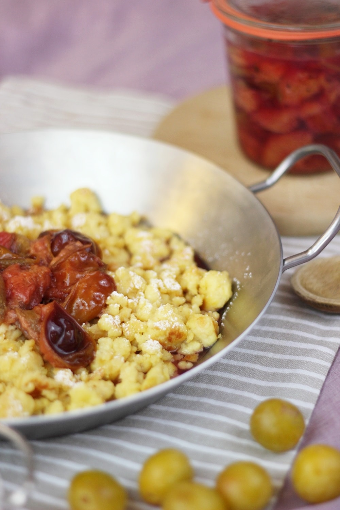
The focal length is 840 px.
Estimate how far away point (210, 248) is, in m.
0.556
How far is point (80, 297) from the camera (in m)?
0.480
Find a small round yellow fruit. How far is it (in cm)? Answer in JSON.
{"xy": [276, 425], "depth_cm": 42.1}
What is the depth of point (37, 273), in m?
0.487
